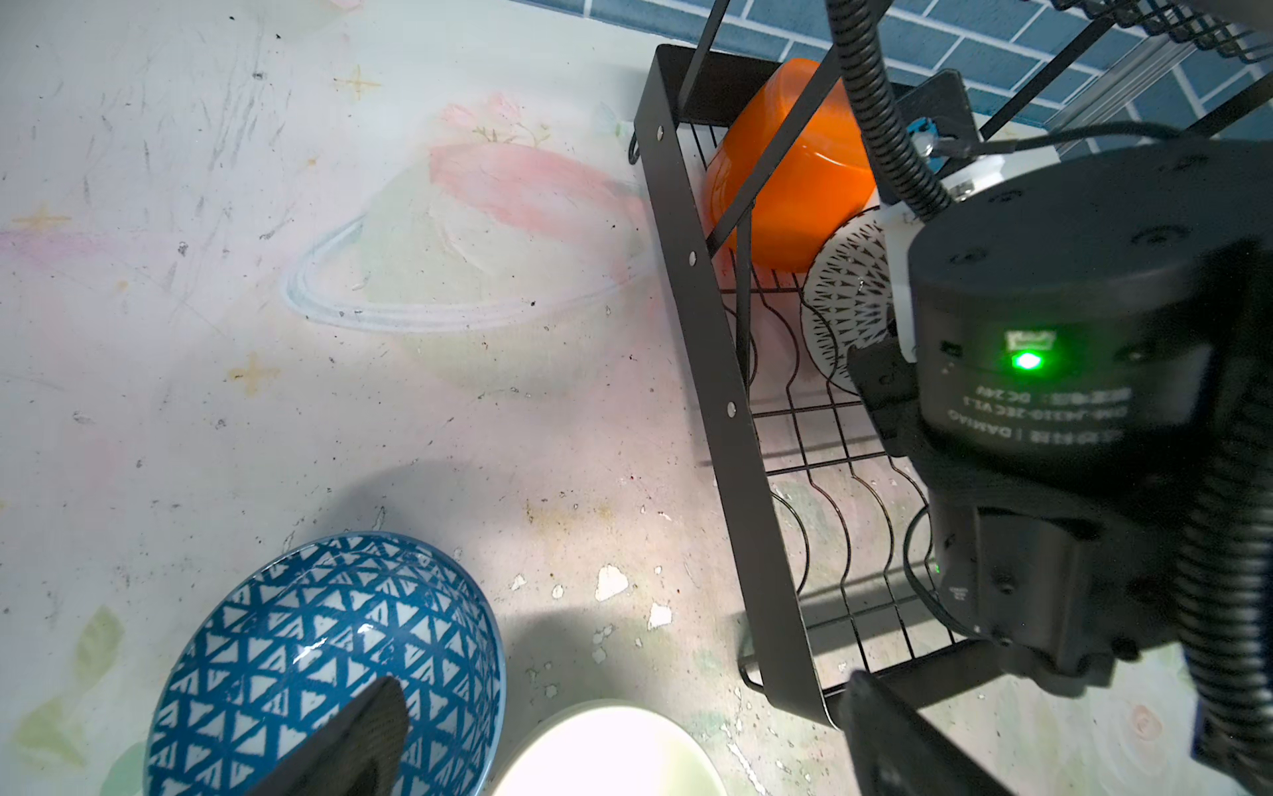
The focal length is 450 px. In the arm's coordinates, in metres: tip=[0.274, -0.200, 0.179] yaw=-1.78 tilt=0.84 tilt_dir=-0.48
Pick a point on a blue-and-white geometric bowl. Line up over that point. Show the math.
Blue-and-white geometric bowl: pixel (364, 606)
Where the gripper would land: (533, 626)
Offset right in the picture: about -0.081 m
Offset up in the picture: about 0.011 m
Picture right, in the arm's axes = (cos(yaw), sin(yaw)) = (cos(-1.78), sin(-1.78)) = (-0.208, -0.978)
Picture up, in the arm's axes = (-sin(yaw), cos(yaw)) = (0.978, -0.208)
Move = offset right * picture right + offset up * picture up = -0.081 * (-0.208, -0.978) + 0.011 * (0.978, -0.208) = (0.028, 0.077) m
New position = tip + move = (0.274, -0.200) + (0.028, 0.077) = (0.302, -0.123) m
Distance to move = sqrt(0.028^2 + 0.077^2) = 0.082 m
Lined up before moving (within 0.02 m)? 0.082 >= 0.02, so no
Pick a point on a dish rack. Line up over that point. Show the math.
Dish rack: pixel (811, 479)
Where the gripper would land: (533, 626)
Offset right in the picture: about 0.183 m
Offset up in the picture: about 0.084 m
Picture right, in the arm's axes = (cos(yaw), sin(yaw)) = (cos(-1.78), sin(-1.78)) = (-0.208, -0.978)
Picture up, in the arm's axes = (-sin(yaw), cos(yaw)) = (0.978, -0.208)
Move = offset right * picture right + offset up * picture up = 0.183 * (-0.208, -0.978) + 0.084 * (0.978, -0.208) = (0.044, -0.196) m
New position = tip + move = (0.274, -0.200) + (0.044, -0.196) = (0.318, -0.396) m
Distance to move = sqrt(0.044^2 + (-0.196)^2) = 0.201 m
Lined up before moving (within 0.02 m)? 0.201 >= 0.02, so no
